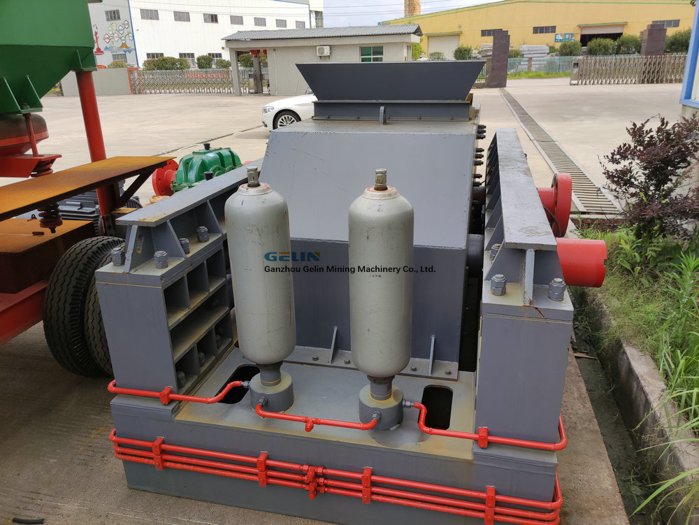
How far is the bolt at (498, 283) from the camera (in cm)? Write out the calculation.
Endpoints: (498, 273), (498, 296)
Physical span ≈ 7.7 cm
Span in pixels = 296 − 273 = 23 px
Focal length ≈ 530 px
Distance from the camera = focal length × physical span ÷ span in pixels = 530 × 7.7 ÷ 23 = 177.4 cm
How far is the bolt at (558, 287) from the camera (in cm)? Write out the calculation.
Endpoints: (556, 277), (556, 301)
Physical span ≈ 7.7 cm
Span in pixels = 301 − 277 = 24 px
Distance from the camera = focal length × physical span ÷ span in pixels = 530 × 7.7 ÷ 24 = 170.0 cm
